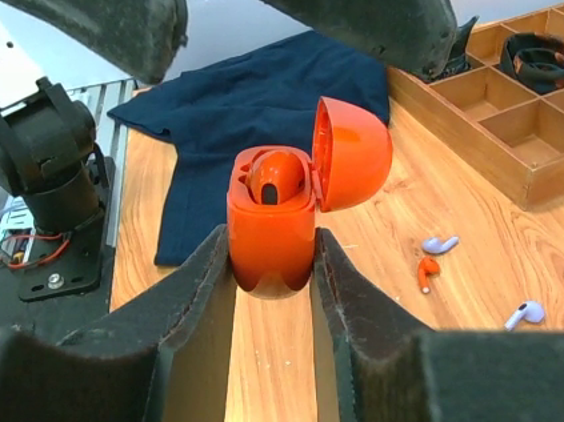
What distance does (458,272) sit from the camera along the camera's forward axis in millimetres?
433

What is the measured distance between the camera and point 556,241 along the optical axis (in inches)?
17.36

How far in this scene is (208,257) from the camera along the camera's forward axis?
11.8cm

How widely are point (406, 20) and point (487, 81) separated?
0.53 meters

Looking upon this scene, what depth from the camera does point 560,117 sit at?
1.648 ft

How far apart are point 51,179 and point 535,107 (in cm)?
47.6

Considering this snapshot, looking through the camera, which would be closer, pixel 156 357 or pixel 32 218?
pixel 156 357

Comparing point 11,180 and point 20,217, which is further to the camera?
point 20,217

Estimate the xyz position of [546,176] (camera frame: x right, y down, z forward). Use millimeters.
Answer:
(235, -31, 452)

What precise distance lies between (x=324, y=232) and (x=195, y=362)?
2.46 inches

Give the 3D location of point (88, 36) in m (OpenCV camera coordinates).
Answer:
(-0.030, -0.027, 0.078)

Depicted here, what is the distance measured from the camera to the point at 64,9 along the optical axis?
8.2 cm

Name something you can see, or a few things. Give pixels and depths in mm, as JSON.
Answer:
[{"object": "orange charging case", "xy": [272, 236], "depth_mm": 112}]

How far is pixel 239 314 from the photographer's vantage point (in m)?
0.43

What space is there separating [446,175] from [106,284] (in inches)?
13.56

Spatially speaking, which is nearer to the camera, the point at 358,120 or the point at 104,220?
the point at 358,120

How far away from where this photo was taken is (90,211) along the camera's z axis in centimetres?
51.8

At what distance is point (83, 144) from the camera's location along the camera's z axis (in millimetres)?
456
